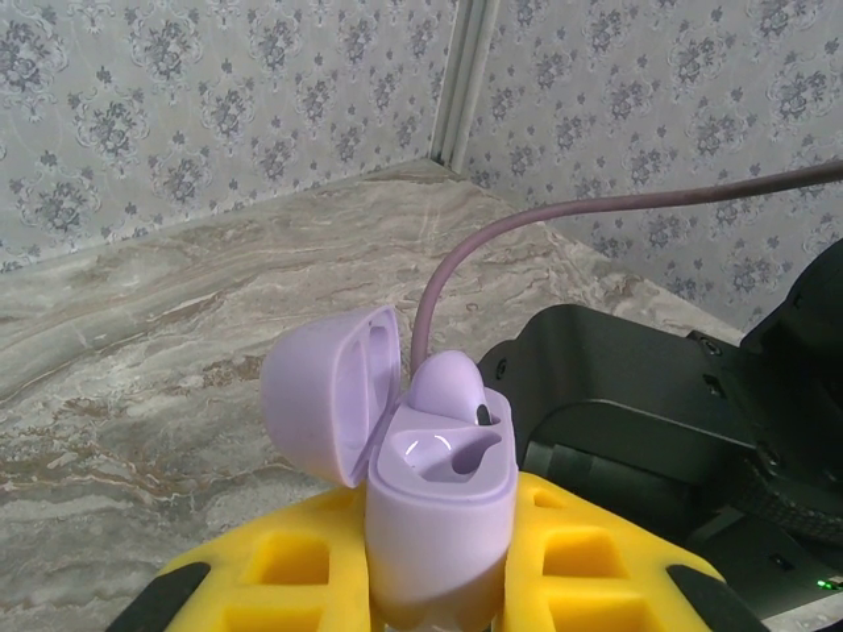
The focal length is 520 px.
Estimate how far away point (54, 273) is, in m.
0.444
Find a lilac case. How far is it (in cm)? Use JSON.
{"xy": [440, 470], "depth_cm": 7.0}
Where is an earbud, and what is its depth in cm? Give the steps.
Pixel: (445, 389)
Edge pixels: (414, 375), (484, 392)
Span in the image = √((484 − 414)² + (392 − 375)²) = 72 px
Real span ≈ 1.1 cm
Depth = focal length × real span ÷ span in the image = 520 × 1.1 ÷ 72 = 7.9 cm
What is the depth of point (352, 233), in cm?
57.8
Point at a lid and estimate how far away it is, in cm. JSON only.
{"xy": [332, 374], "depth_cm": 6.3}
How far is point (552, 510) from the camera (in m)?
0.070
